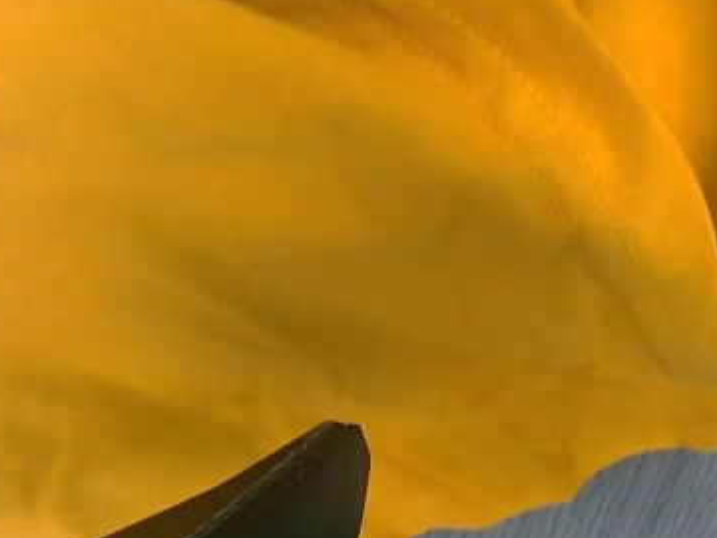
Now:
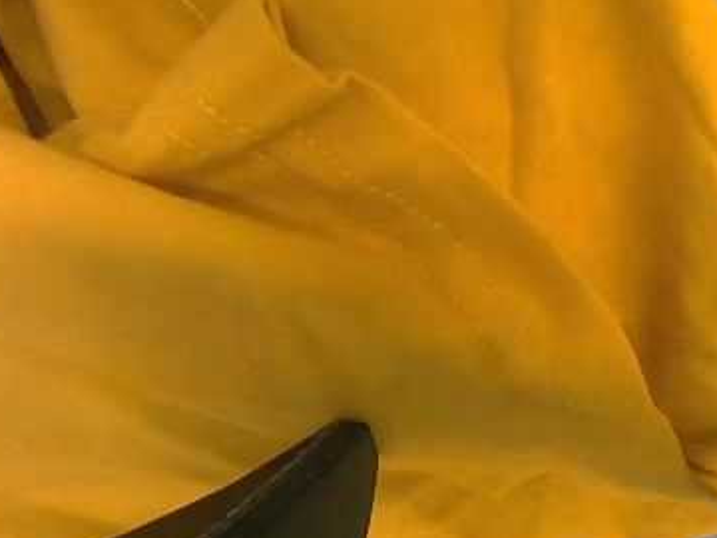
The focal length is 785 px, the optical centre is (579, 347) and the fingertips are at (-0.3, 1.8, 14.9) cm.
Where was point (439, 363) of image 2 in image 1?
[492, 219]
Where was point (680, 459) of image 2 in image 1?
out of view
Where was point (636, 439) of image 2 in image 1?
[697, 317]
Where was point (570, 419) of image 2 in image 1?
[628, 293]
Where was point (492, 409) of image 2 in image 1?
[545, 281]
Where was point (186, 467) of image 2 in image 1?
[217, 329]
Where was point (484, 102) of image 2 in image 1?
out of view
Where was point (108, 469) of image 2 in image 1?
[138, 327]
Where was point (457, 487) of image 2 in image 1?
[500, 373]
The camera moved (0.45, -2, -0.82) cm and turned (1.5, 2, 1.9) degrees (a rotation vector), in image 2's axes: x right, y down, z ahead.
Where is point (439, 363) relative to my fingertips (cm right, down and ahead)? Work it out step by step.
Same point in image 1: (492, 219)
Lens distortion: small
Corrected for the turn = (492, 219) rotated by (-1.5, -2, -1.9) degrees = (461, 243)
Disparity in y = 243 − 363 = -120 px
Pixels from centre = 243 − 347 = -104 px
Depth = (focal length × move down − pixels from centre × move ahead) ÷ disparity = (785 × (-2) − (-104) × (-0.82)) ÷ (-120) = (-1570 − 85.28) ÷ (-120) = -1655.28 ÷ (-120) = 13.8 cm
Right of the camera = (x − centre x) × depth ÷ focal length = (439 − 579) × 13.8 ÷ 785 = -2.5 cm
Down from the camera = (y − centre y) × depth ÷ focal length = (363 − 347) × 13.8 ÷ 785 = 0.3 cm
Offset = (right, down, depth) − fingertips = (-2.5, 0.3, 13.8) − (-0.3, 1.8, 14.9) = (-2.2, -1.5, -1.1) cm
Is that point where the fingertips would close? no
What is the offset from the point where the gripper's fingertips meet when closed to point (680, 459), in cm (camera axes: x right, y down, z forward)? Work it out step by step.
Same point in image 1: out of view, so can't triangulate
Depth ≈ 14.3 cm
Right of the camera = (x − centre x) × depth ÷ focal length = (680 − 579) × 14.3 ÷ 785 = 1.8 cm
Down from the camera = (y − centre y) × depth ÷ focal length = (459 − 347) × 14.3 ÷ 785 = 2.0 cm
Offset = (right, down, depth) − fingertips = (1.8, 2.0, 14.3) − (-0.3, 1.8, 14.9) = (2.1, 0.2, -0.6) cm
Is that point where the fingertips would close? maybe
